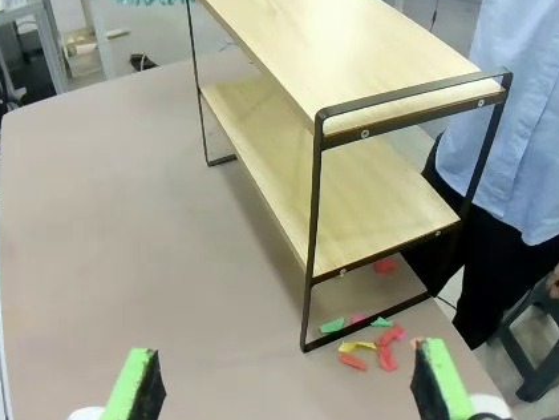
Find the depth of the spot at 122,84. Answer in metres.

1.110 metres

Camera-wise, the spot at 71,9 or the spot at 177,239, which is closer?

The spot at 177,239

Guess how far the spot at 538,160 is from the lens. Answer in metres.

0.588 metres

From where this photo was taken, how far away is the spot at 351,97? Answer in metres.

0.378 metres

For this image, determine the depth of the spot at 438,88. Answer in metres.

0.377 metres

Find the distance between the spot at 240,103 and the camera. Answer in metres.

0.723 metres

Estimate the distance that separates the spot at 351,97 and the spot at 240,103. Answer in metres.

0.371 metres

